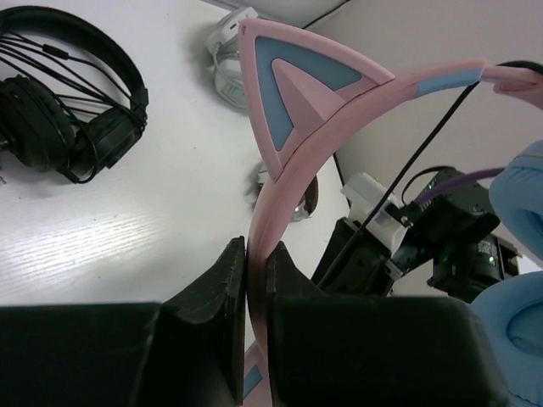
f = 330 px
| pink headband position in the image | (288, 143) |
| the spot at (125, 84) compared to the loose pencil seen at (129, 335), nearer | can't see any loose pencil |
